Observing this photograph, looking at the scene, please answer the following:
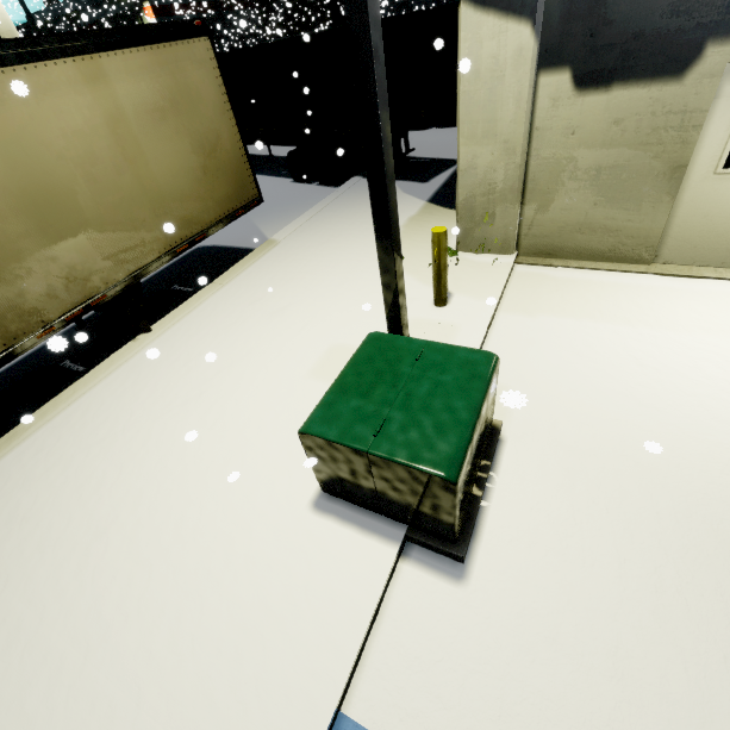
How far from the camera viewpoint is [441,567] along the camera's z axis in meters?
3.19

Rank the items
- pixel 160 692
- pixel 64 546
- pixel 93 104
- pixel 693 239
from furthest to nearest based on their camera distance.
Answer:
pixel 693 239 → pixel 93 104 → pixel 64 546 → pixel 160 692

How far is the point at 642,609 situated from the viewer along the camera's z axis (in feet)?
9.12

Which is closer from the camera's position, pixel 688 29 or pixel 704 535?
pixel 704 535

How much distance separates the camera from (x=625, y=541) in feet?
10.3

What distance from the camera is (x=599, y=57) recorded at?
469 cm

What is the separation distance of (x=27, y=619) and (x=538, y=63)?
814cm

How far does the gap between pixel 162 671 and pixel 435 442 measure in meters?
2.63

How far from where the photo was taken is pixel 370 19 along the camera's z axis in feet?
8.04

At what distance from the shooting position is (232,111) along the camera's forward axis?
678 centimetres

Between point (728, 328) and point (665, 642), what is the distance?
13.1ft

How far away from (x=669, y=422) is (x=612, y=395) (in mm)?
550

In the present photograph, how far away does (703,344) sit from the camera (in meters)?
4.61

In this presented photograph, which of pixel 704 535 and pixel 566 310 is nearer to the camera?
pixel 704 535

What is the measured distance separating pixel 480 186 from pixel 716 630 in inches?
229

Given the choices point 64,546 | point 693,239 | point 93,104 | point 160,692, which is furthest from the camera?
point 693,239

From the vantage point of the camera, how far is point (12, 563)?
3.63 metres

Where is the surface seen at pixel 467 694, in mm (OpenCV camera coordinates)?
(690, 2220, 2574)

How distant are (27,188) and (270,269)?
3.73 meters

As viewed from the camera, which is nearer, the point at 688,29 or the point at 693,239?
the point at 688,29

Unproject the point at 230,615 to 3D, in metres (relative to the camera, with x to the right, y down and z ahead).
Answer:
(-1.06, 1.97, 3.01)

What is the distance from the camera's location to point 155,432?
465cm

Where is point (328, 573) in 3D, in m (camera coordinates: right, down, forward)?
(-0.30, 1.72, 3.14)
